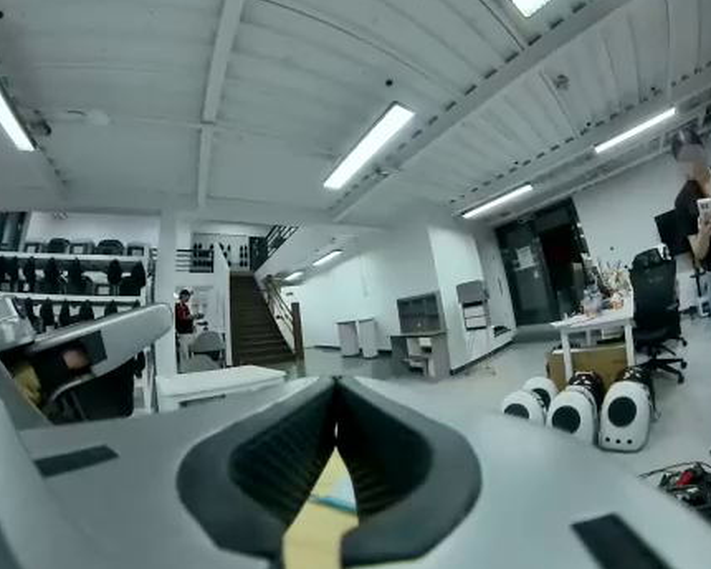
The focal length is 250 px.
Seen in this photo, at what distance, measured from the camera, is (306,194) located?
11.074 feet

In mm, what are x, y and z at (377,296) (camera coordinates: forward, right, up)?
(4851, 434, -245)

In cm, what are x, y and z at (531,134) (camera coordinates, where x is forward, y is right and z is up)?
(246.8, 227.3, 181.1)

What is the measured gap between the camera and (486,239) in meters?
4.952

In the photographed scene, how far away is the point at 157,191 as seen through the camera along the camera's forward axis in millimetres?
2584

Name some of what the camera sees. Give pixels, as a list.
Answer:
- tabletop [308,559]
- pouch [329,498]

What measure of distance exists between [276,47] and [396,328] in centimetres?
427.7

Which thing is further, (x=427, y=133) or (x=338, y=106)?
(x=427, y=133)

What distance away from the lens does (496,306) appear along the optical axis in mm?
4718

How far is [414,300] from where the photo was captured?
4132mm

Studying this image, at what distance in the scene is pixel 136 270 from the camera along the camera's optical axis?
2026 mm

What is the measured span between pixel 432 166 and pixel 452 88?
1303 millimetres

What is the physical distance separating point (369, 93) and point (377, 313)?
380.0 cm

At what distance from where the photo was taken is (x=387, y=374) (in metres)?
3.966

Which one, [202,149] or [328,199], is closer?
[202,149]

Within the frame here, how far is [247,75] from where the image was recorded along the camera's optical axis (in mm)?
1384

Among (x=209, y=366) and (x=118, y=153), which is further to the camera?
(x=209, y=366)

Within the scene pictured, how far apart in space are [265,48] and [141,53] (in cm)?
91.0
